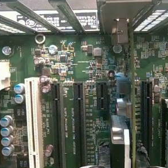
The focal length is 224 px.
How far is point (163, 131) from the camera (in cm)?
20.7
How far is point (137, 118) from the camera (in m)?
0.210
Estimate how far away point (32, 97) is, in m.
0.195
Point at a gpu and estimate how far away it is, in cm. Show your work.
Location: (121, 154)
Edge pixels: (110, 164), (130, 164)
Size in pixels = 130 - 110 = 20 px
Physical size: about 1.2 cm
Distance = focal length * physical size / size in pixels = 224 * 1.2 / 20 = 13.4 cm
